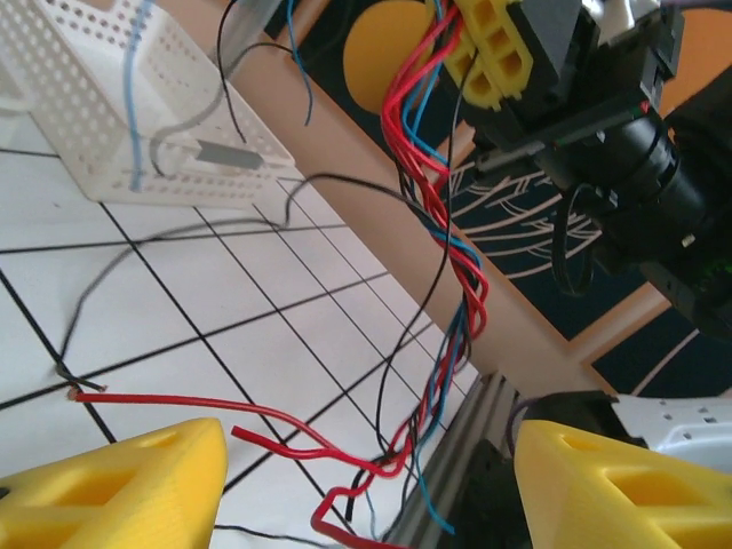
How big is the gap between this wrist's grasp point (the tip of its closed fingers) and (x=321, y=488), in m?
0.26

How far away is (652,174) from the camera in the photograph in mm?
226

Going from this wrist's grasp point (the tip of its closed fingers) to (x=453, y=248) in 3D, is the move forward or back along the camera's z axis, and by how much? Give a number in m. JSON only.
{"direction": "forward", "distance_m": 0.107}

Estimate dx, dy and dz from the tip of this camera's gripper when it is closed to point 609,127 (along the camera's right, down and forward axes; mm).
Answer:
(106, -100, 103)

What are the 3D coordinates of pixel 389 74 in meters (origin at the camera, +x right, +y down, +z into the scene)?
(0.041, -0.325, 0.725)

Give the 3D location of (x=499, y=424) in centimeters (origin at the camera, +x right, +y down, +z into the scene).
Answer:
(17.4, 19.0, 58.1)

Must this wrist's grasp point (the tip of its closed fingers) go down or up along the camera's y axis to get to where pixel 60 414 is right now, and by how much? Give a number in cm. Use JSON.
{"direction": "down", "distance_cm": 3.9}

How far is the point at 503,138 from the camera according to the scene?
0.727 ft

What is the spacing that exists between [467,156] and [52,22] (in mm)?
528

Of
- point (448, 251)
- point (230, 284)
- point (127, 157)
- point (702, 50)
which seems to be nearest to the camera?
point (448, 251)

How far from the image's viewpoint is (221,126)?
1.774 ft

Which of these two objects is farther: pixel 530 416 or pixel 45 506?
pixel 530 416

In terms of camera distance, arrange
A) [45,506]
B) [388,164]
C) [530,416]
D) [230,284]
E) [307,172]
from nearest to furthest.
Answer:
[45,506], [530,416], [230,284], [388,164], [307,172]

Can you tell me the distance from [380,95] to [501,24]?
582 mm

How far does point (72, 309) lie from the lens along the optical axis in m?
0.28

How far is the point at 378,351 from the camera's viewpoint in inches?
19.87

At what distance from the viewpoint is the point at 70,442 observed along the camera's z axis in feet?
0.76

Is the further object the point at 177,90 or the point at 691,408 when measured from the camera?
the point at 177,90

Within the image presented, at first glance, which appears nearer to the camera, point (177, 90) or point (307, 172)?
point (177, 90)

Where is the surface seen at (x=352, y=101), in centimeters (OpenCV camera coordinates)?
(-1.8, -29.4, 75.4)

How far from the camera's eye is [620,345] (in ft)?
2.10

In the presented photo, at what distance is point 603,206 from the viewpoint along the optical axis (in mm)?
237

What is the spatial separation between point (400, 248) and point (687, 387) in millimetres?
453

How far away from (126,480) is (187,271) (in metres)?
0.34

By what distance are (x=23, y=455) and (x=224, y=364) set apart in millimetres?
140

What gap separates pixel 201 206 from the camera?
469 mm

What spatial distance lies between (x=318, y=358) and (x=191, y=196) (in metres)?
0.20
